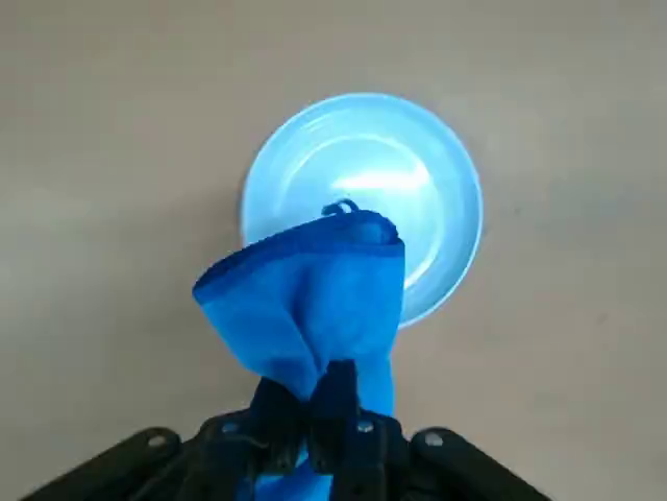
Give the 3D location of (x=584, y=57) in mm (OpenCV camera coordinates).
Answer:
(213, -170, 344)

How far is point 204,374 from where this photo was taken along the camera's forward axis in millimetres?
372

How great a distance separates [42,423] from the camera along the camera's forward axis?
0.372m

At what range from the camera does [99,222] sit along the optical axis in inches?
13.65

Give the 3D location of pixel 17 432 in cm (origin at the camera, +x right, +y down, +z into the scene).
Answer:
(-29.7, 16.5, 37.3)

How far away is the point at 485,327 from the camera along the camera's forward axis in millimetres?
378

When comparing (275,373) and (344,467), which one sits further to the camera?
(275,373)

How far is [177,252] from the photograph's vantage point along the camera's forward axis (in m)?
0.354

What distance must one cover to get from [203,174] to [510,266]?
28.7cm

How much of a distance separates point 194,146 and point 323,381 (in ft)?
0.905

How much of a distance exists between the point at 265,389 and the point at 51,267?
0.321 m

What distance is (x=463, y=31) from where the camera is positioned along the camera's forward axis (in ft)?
1.106

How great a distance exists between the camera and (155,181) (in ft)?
1.127

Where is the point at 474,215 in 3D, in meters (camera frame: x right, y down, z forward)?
(0.116, -0.033, 0.340)

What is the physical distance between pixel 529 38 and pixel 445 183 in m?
0.142

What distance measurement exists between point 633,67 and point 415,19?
19.5 cm

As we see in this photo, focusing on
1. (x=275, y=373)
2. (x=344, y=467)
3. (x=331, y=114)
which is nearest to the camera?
(x=344, y=467)

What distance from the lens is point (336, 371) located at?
0.136 m

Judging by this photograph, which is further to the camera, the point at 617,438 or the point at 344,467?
the point at 617,438

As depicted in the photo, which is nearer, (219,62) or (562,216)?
(219,62)

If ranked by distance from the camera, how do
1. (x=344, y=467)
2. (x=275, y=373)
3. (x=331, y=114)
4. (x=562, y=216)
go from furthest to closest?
(x=562, y=216) > (x=331, y=114) > (x=275, y=373) > (x=344, y=467)

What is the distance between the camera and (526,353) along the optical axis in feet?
1.261

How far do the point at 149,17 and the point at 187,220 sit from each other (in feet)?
0.545
